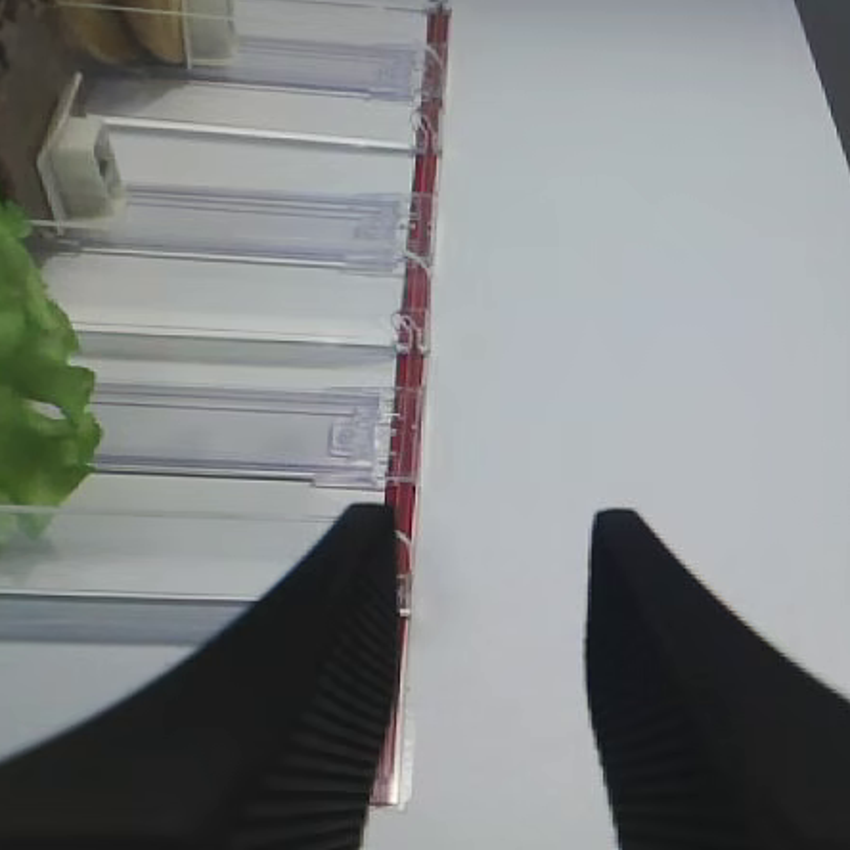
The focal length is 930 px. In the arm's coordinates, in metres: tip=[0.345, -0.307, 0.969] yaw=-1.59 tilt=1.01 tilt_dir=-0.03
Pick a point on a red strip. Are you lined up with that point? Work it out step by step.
Red strip: pixel (414, 412)
Where the gripper would land if lowered vertically: (481, 815)
Error right in the image ≈ -0.027 m
Error up in the image ≈ 0.134 m
Image right, in the arm's axes = (cos(yaw), sin(yaw)) = (cos(-1.59), sin(-1.59)) = (-0.019, -1.000)
Image up, in the arm's axes = (-sin(yaw), cos(yaw)) = (1.000, -0.019)
Move = error right × image right + error up × image up = -0.027 × (-0.019, -1.000) + 0.134 × (1.000, -0.019) = (0.135, 0.024) m
Target = tip + move = (0.345, -0.307) + (0.135, 0.024) = (0.480, -0.283) m
Distance to move = √(0.135² + 0.024²) = 0.137 m
Lined up (within 0.02 m)? 0.137 ≥ 0.02, so no
